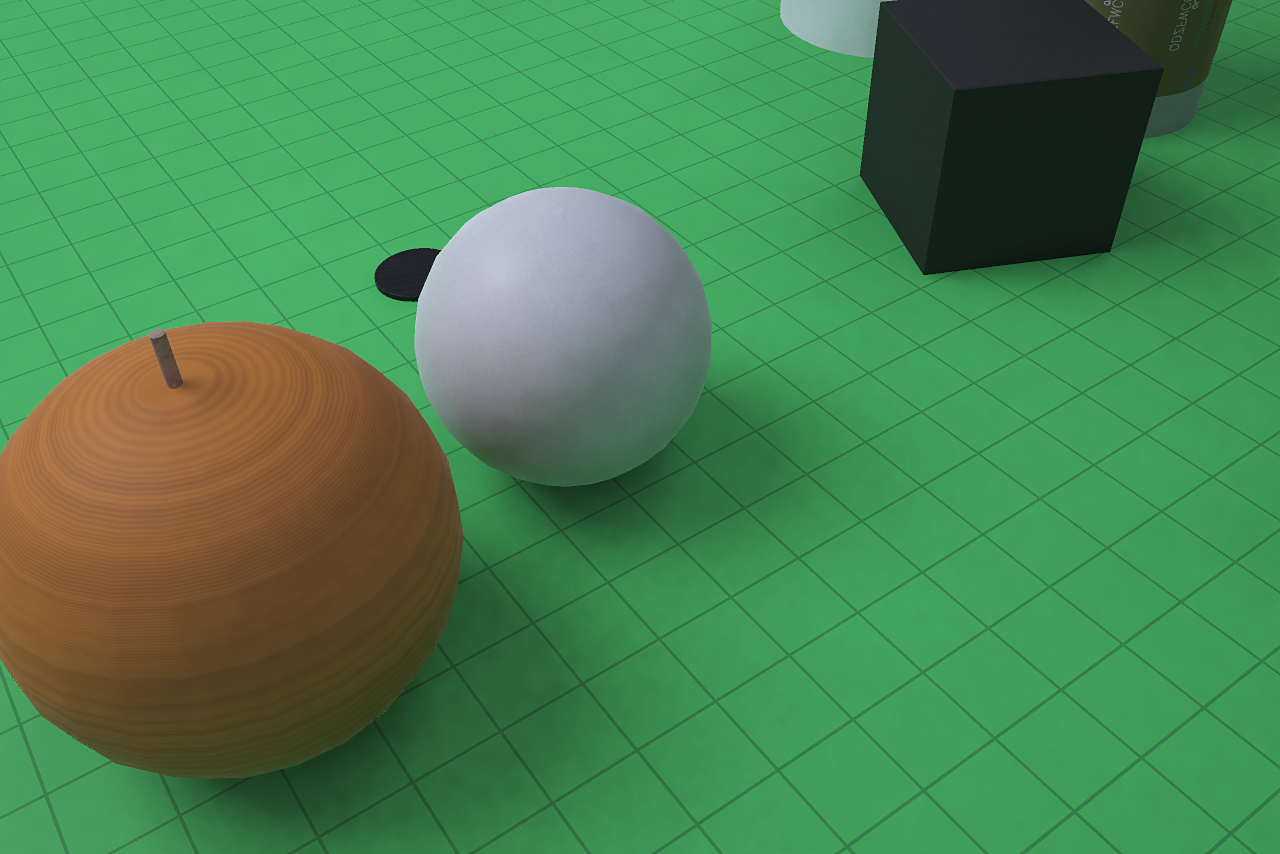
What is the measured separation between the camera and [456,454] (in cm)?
28.8

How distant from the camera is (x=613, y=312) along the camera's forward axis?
23.6 centimetres

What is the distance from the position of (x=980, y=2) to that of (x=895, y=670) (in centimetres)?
20.7

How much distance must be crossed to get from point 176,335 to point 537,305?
6.7cm

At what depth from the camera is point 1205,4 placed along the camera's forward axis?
37.0 centimetres

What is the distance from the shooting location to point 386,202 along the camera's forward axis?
14.81 inches

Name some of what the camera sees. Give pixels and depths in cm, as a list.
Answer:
- coin (405,273): 34.3 cm

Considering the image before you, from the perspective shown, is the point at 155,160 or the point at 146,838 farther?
the point at 155,160

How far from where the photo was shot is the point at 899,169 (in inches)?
13.67

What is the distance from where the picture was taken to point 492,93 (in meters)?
0.432

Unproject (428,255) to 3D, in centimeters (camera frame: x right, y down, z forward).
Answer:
(-6.3, -5.1, 35.0)

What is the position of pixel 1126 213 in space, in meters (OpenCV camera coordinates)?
(0.150, -0.066, 0.363)

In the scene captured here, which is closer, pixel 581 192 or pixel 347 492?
pixel 347 492

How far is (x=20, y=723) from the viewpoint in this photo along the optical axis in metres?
0.233

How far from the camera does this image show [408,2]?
1.626 ft

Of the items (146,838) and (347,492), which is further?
(146,838)

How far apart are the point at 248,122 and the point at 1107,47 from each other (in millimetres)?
283
